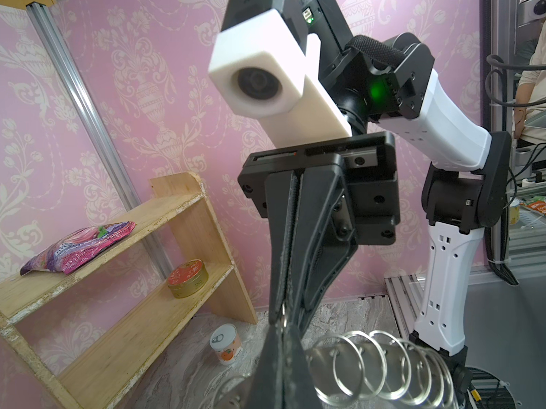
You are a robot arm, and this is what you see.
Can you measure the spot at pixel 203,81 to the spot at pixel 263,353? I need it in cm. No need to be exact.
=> around 68 centimetres
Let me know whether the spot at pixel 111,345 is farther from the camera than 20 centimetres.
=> yes
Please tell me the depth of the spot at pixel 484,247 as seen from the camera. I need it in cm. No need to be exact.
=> around 67 centimetres
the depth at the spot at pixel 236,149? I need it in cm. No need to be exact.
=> around 70 centimetres
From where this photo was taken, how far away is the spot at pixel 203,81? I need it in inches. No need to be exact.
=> around 25 inches
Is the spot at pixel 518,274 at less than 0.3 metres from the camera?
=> no
